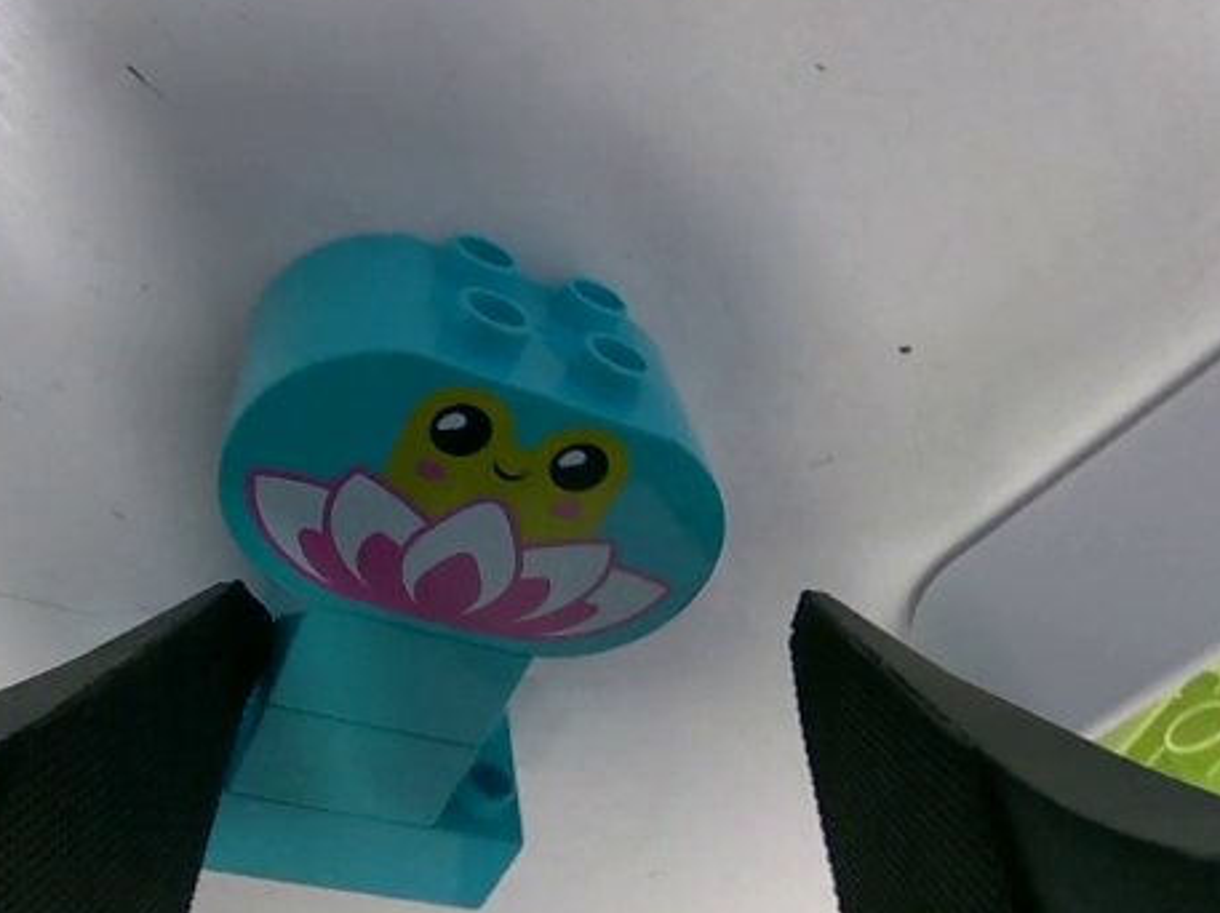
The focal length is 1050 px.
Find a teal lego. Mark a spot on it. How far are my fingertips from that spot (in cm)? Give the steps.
Where the fingertips would meet: at (518, 603), depth ~ 14.9 cm
Teal lego: at (465, 473), depth ~ 11.4 cm
Forward = object depth - fingertip depth = 11.4 - 14.9 = -3.5 cm
Right of the fingertips ~ -0.4 cm
Down from the fingertips ~ -1.8 cm
Total distance = sqrt(forward**2 + right**2 + down**2) = sqrt((-3.5)**2 + (-0.4)**2 + (-1.8)**2) = 4.0 cm
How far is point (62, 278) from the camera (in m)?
0.134
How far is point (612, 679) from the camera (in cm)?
19.1
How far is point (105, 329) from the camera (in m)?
0.138
